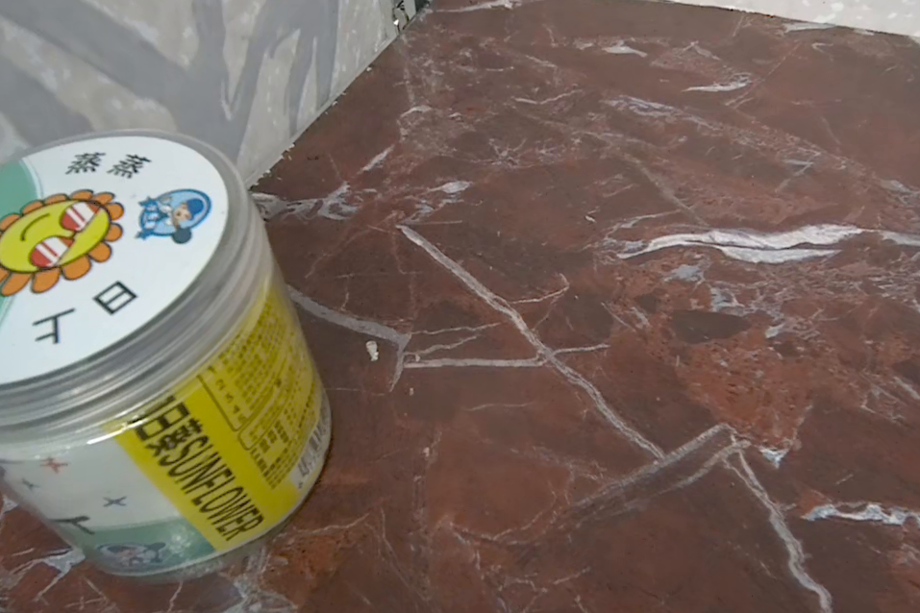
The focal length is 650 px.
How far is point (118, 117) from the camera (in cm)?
29.6
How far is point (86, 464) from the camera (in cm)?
14.1
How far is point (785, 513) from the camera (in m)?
0.190
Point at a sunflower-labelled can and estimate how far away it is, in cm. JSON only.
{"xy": [83, 361], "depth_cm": 12.5}
